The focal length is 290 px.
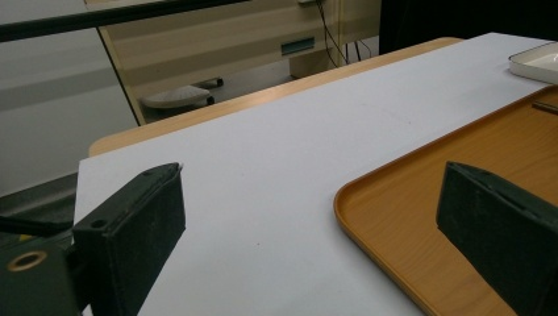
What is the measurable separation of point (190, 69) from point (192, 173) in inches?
46.00

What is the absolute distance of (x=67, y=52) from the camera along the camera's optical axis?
41.67 inches

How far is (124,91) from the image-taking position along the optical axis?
4.042ft

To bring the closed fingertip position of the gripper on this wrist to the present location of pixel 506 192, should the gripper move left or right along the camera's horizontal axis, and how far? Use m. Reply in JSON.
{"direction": "right", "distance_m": 0.049}

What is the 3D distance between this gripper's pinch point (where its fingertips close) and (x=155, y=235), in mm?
58

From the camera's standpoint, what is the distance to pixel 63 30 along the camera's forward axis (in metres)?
0.792

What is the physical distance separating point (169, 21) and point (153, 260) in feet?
4.386

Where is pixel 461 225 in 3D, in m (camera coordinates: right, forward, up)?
(0.056, 0.088, -0.021)

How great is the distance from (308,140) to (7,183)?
1.425 m

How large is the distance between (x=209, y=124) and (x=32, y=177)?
125.5 cm

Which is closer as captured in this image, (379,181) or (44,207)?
(379,181)

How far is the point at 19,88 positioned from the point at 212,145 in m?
1.145

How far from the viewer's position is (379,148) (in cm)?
30.3

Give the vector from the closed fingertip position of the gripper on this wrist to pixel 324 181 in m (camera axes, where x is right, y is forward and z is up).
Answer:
(0.033, 0.156, -0.014)

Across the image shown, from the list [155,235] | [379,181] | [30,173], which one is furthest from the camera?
[30,173]

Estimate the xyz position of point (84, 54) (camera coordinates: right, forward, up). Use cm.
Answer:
(-74.6, 108.5, 39.6)

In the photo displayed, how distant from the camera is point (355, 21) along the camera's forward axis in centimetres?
158.7

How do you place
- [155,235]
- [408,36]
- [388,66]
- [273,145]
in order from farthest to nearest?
[408,36]
[388,66]
[273,145]
[155,235]

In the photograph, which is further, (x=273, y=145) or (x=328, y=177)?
(x=273, y=145)

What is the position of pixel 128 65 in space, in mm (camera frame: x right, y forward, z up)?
(-641, 1203, 394)

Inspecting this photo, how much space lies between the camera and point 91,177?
31.0 centimetres

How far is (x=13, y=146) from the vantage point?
1112 mm

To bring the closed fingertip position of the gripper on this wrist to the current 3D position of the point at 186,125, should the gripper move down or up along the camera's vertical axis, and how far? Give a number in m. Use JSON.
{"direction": "up", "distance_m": 0.055}

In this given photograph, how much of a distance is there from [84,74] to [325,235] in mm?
1262

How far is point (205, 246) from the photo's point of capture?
8.67 inches

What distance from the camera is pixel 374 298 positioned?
0.175 meters

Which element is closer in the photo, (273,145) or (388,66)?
(273,145)
